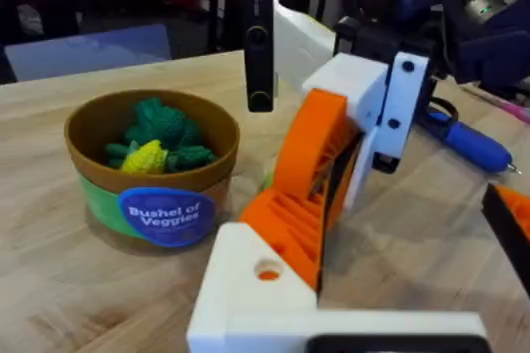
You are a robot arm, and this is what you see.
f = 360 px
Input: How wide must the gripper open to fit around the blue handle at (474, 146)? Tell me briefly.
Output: About 4.5 cm across.
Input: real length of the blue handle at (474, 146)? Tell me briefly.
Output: 10.4 cm.
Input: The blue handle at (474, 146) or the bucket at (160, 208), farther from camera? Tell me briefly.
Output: The blue handle, I'd say.
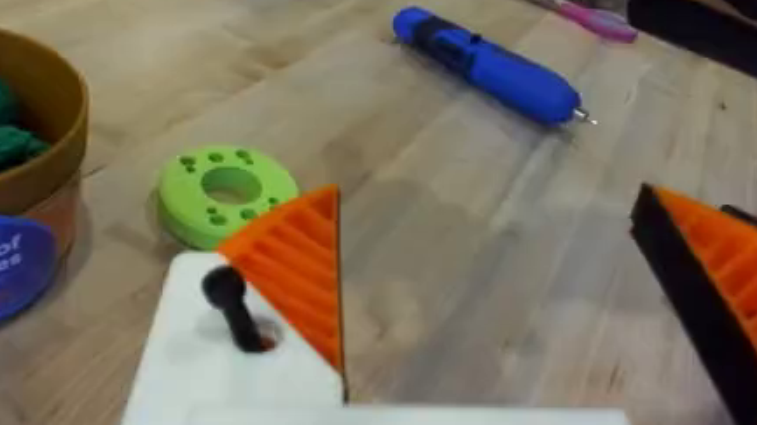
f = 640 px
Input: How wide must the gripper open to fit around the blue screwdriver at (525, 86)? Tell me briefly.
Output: About 4.4 cm across.
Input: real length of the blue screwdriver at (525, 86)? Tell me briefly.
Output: 22.4 cm.
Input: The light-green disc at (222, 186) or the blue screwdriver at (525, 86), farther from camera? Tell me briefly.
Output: The blue screwdriver, I'd say.
